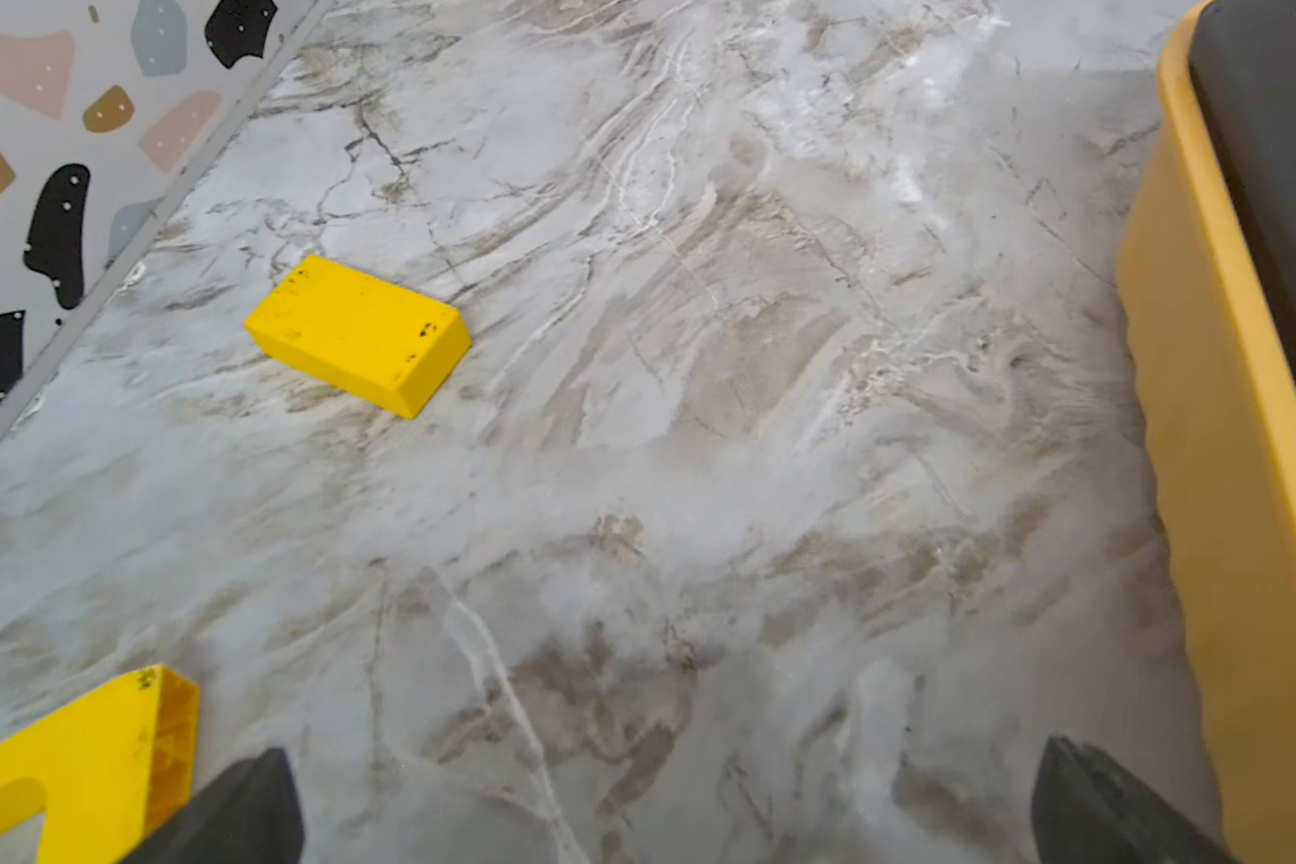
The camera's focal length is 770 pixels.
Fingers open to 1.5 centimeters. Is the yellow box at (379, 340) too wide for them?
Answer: yes
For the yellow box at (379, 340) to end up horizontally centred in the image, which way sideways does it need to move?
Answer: right
